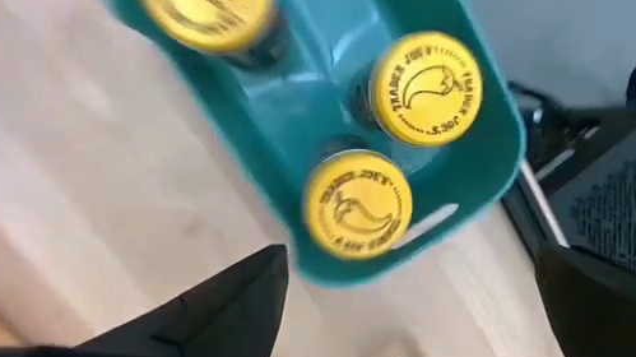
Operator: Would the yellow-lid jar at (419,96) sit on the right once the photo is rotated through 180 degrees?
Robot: no
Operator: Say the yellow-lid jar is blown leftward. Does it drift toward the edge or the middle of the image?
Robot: the middle
